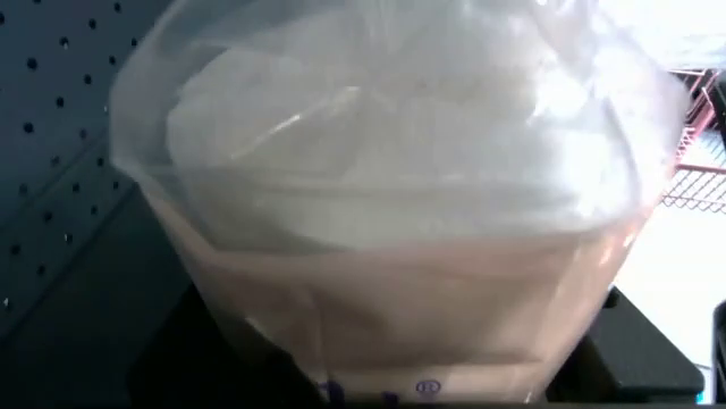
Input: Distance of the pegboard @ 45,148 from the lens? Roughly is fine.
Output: I'd estimate 24 cm.
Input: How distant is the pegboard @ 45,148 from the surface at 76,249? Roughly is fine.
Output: Somewhere around 8 cm.
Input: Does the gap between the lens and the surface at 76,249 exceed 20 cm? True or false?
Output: True
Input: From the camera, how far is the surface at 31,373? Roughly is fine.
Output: It's 22 cm away.
